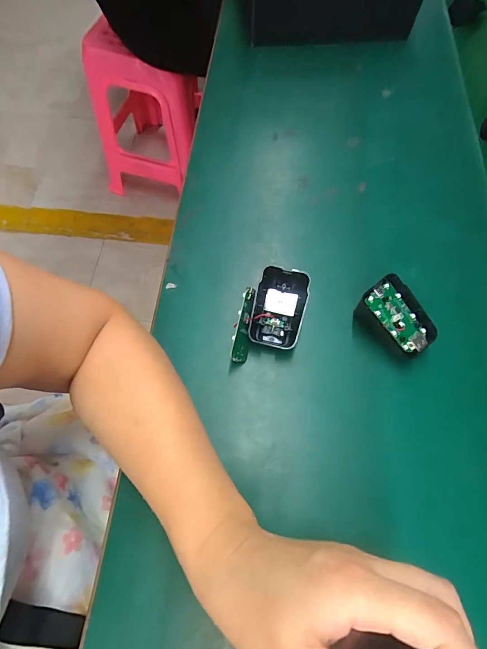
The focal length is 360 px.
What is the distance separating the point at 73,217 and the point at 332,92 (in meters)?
1.122

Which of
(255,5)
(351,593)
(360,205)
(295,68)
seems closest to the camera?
(351,593)

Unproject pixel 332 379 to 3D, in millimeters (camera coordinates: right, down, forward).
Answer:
(79, 49, 316)

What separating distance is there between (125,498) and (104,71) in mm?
1179

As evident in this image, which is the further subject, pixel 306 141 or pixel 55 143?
pixel 55 143

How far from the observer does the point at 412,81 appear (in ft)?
1.589

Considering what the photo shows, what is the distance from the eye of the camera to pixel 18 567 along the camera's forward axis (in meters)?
0.269

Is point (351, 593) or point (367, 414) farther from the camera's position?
point (367, 414)

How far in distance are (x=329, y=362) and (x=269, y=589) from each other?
19.5 centimetres

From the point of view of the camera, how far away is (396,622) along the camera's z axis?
14.8cm

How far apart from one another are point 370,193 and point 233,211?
0.513ft

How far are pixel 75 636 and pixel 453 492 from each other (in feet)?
1.051

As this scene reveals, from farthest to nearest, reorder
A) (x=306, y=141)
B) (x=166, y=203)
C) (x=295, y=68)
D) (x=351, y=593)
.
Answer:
(x=166, y=203), (x=295, y=68), (x=306, y=141), (x=351, y=593)

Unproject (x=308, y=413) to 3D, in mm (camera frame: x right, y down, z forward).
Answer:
(55, 75, 301)

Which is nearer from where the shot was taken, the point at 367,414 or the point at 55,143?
the point at 367,414

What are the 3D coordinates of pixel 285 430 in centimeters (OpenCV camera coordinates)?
(3.5, 8.7, 29.5)

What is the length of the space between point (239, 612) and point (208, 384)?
17.3 cm

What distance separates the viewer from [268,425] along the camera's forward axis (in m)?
0.298

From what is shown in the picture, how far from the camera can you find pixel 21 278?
0.714ft

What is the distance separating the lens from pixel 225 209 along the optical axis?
0.399 metres

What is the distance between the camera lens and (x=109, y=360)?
0.809 feet

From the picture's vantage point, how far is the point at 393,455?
0.966ft

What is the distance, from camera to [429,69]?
0.492 meters
